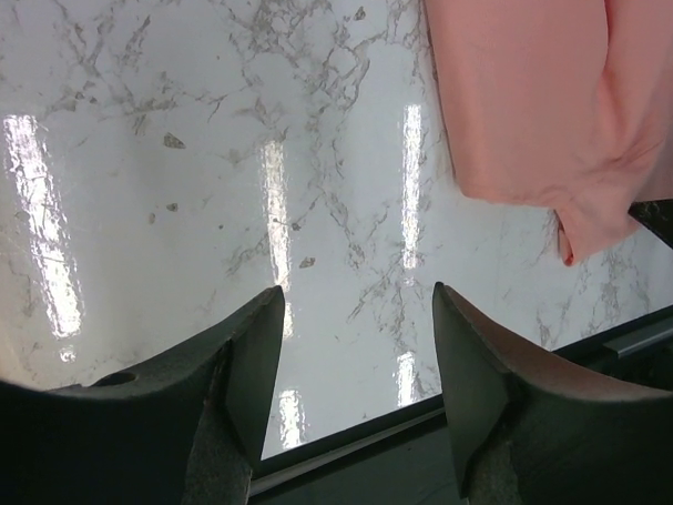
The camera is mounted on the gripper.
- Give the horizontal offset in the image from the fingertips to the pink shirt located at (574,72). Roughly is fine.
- 16cm to the right
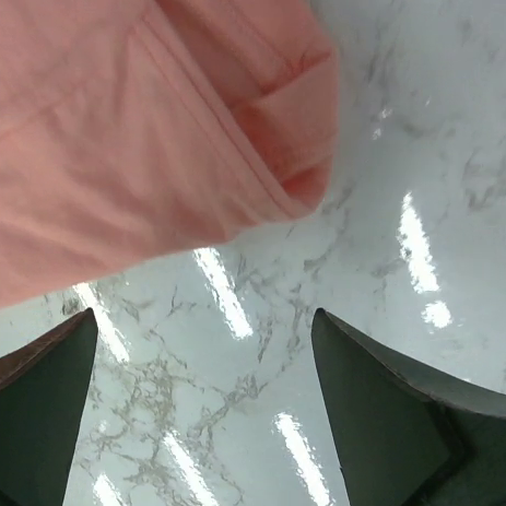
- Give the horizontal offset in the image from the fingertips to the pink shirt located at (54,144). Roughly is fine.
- 6cm to the left
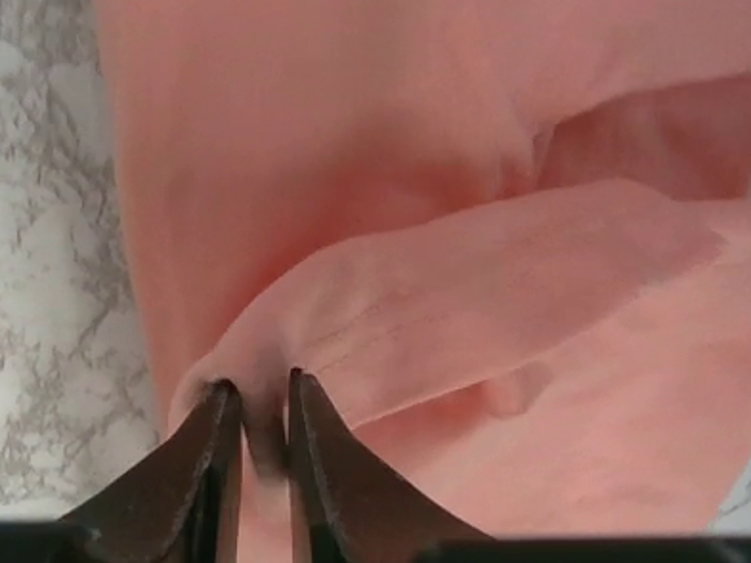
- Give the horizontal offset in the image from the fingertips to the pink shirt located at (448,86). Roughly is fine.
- 5cm to the right
